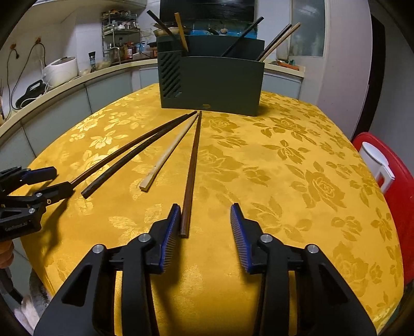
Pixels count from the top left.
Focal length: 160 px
1. How far is the dark brown chopstick at (192, 160) from me, looking through this camera? Use a full sentence.
The distance between the lens and the dark brown chopstick at (192, 160) is 0.182 metres.
2. Estimate the distance from the camera to the surface at (317, 219). Use a full sentence.
The surface at (317, 219) lies at roughly 0.121 metres from the camera.
3. Check if the surface at (229, 164) is closer to camera than the surface at (164, 106).
Yes.
4. Is the surface at (194, 175) less than 0.07 metres away from where the picture was taken?
No.
5. Need depth of the surface at (113, 168) from the camera. Tell me briefly.
The surface at (113, 168) is at a depth of 0.163 metres.
